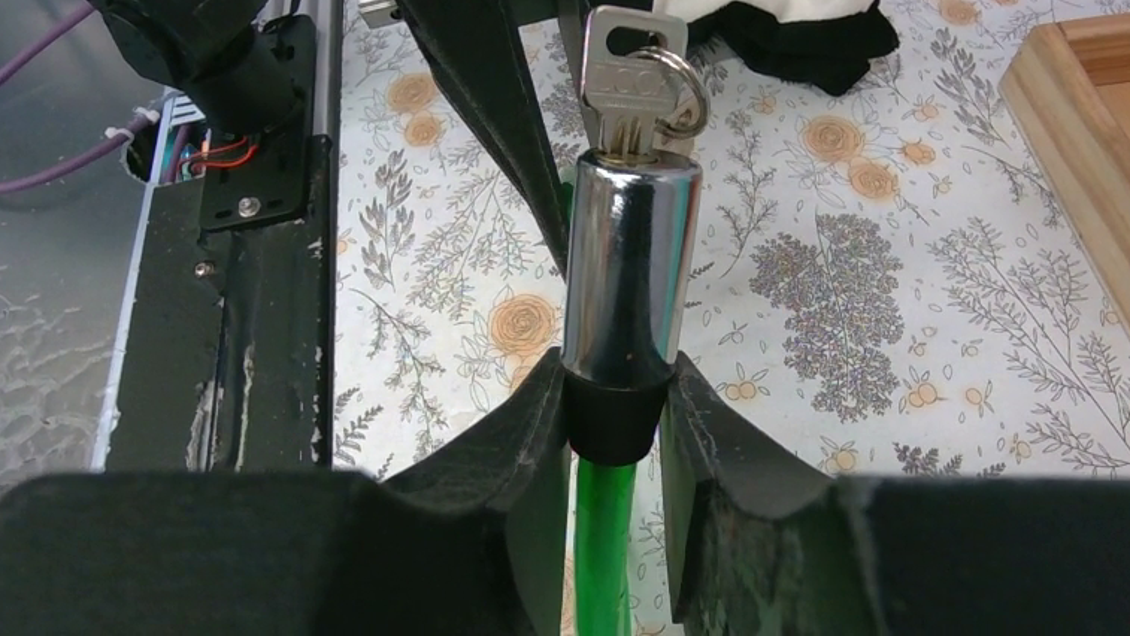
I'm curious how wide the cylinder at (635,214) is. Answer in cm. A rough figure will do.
2cm.

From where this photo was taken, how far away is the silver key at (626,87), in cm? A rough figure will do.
10cm.

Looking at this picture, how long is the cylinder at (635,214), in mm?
41mm.

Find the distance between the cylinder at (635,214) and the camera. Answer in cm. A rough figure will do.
10cm.

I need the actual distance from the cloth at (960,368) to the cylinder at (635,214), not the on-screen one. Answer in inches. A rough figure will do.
12in.

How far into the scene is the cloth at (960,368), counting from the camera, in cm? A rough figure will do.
35cm.

